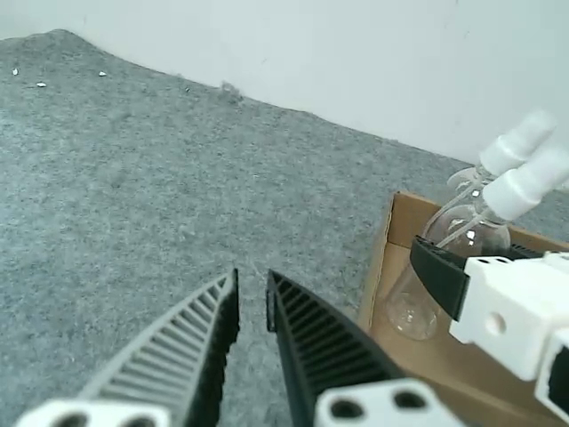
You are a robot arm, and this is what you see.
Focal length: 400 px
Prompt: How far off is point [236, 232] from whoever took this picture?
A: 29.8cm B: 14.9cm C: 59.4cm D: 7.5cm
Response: A

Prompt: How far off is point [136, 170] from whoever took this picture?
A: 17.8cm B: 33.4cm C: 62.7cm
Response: B

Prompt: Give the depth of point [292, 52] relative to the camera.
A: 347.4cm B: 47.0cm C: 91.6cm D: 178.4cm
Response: B

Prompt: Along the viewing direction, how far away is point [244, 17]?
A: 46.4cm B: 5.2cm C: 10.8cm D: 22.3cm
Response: A

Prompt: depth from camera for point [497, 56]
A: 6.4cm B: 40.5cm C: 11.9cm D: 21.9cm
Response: B

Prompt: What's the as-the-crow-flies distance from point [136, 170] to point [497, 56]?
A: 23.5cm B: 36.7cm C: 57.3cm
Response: B

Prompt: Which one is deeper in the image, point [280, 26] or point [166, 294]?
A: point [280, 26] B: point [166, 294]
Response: A

